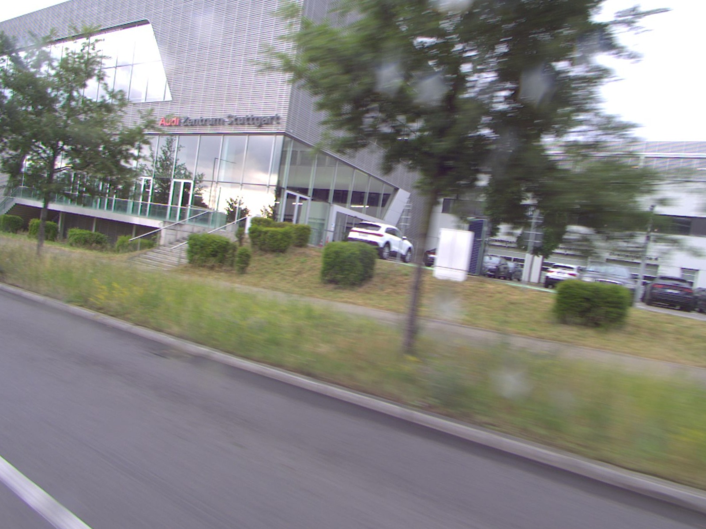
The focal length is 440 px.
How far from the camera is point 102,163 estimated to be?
12.9 m

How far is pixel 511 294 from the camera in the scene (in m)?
14.1

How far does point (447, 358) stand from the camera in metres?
7.12

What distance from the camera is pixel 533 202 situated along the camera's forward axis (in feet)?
19.5

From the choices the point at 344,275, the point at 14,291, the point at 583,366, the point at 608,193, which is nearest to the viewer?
the point at 608,193

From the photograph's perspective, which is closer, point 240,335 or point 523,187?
point 523,187

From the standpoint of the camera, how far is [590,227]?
563cm

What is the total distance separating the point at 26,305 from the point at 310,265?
10164 mm

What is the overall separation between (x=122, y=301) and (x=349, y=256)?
24.7ft

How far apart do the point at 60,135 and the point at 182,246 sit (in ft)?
33.8

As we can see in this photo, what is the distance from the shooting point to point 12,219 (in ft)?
121

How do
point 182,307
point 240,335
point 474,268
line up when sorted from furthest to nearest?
point 474,268
point 182,307
point 240,335

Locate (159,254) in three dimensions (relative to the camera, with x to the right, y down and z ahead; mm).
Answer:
(-9358, -457, 21482)

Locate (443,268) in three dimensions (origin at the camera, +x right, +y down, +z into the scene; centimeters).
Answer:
(330, 14, 1579)

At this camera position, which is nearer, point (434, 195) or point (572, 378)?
point (572, 378)

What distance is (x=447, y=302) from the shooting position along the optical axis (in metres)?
13.6

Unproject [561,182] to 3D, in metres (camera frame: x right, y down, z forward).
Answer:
(2.52, -0.95, 5.21)

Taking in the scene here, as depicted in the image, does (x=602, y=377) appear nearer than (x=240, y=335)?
Yes

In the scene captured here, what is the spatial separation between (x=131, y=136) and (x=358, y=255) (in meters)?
7.84

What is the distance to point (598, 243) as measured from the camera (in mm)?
5095

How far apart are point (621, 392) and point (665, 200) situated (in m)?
2.28

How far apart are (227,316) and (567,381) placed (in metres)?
5.36

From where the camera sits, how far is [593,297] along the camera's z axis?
434 inches
